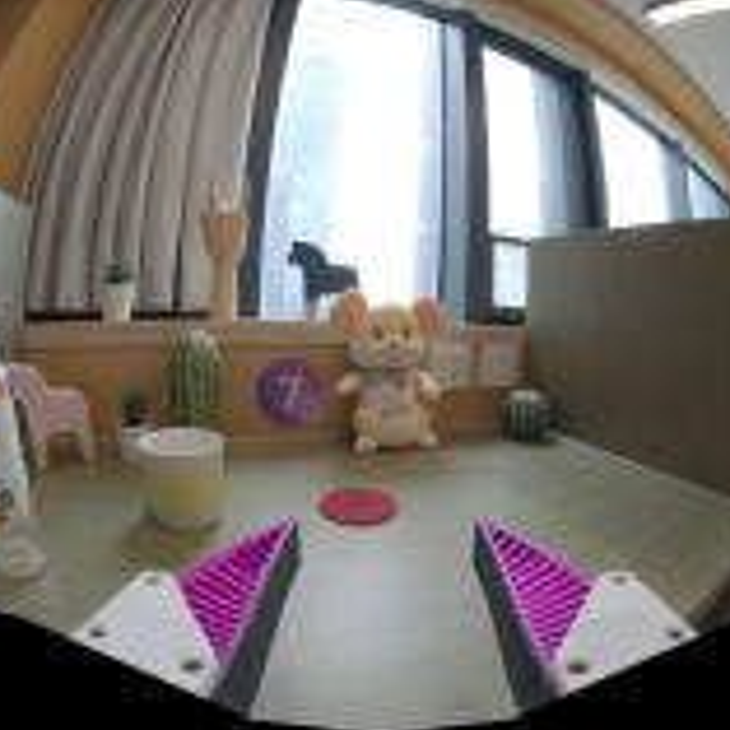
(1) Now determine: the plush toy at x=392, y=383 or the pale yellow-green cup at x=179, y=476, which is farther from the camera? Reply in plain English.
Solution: The more distant is the plush toy.
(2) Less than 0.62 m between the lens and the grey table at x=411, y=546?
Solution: Yes
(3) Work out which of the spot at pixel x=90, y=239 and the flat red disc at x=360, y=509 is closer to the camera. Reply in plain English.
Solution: the flat red disc at x=360, y=509
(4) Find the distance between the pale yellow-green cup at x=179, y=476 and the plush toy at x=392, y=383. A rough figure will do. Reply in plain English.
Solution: roughly 0.38 m
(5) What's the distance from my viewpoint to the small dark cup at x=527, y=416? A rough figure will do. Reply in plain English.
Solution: Roughly 0.69 m.
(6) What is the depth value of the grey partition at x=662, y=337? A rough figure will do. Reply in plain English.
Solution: I'd say 0.50 m.
